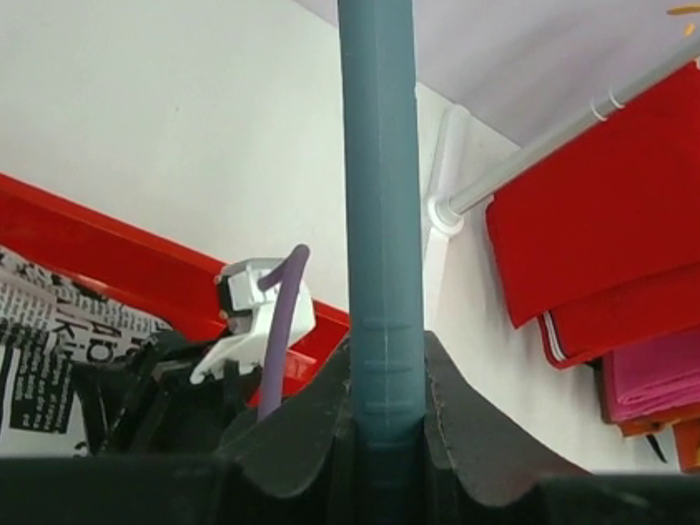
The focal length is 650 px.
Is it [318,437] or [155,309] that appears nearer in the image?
[318,437]

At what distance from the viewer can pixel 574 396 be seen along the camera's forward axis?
0.809 meters

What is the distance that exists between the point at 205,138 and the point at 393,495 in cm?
61.1

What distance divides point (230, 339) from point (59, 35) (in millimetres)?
415

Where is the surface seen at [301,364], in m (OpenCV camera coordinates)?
(-0.044, 0.095, 0.611)

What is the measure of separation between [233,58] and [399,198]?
2.226ft

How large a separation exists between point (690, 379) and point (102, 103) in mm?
650

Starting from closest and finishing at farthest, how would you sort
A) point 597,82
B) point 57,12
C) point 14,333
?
point 14,333 → point 57,12 → point 597,82

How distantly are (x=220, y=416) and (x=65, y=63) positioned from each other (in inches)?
15.96

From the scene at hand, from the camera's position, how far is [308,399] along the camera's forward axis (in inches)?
4.00

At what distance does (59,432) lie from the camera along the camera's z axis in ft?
1.471

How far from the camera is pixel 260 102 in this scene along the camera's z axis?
0.720 m

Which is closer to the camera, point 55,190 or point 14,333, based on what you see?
point 14,333

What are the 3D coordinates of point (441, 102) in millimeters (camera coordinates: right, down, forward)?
(127, -221, 892)

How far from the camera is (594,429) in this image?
0.807 m

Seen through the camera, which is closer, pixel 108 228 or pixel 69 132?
pixel 108 228

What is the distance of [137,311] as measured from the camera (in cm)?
53.2

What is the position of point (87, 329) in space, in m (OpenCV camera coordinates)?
(-0.193, 0.050, 0.490)

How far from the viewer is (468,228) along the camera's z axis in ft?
2.691

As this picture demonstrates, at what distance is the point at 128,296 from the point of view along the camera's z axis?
547mm

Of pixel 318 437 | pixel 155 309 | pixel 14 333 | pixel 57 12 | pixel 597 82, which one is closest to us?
pixel 318 437

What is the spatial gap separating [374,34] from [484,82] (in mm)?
822

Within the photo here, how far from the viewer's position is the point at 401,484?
0.308 ft
